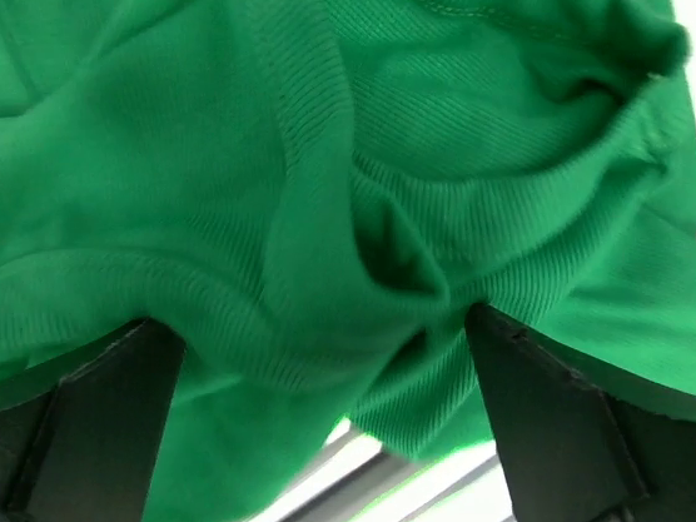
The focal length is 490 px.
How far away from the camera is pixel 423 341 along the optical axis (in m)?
0.14

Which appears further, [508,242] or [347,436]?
[347,436]

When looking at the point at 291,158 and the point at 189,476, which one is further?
the point at 189,476

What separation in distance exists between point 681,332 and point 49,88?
20.5 centimetres

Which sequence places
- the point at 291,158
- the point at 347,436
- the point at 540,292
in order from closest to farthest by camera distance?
the point at 291,158, the point at 540,292, the point at 347,436

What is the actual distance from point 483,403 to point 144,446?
0.09 metres

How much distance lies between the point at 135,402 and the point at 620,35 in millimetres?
152

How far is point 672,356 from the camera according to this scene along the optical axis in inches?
6.29

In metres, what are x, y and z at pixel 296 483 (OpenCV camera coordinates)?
(-0.020, 0.086, 0.188)

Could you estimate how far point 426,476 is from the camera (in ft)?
0.63

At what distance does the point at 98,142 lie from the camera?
0.12m

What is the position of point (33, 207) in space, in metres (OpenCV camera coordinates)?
(-0.081, -0.014, 0.122)

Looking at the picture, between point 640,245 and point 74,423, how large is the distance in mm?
158

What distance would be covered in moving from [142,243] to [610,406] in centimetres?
10.8

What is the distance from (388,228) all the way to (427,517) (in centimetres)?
13.4

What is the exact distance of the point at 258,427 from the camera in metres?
0.14

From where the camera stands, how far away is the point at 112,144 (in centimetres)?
12.2

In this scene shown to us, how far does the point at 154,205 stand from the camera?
0.407 feet

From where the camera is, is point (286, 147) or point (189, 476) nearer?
point (286, 147)

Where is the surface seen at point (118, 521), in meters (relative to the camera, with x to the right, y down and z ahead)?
(-0.050, 0.056, 0.103)

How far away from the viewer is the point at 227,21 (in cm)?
11.7

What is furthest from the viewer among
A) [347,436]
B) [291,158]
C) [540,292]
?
[347,436]

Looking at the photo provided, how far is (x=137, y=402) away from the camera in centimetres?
11.3
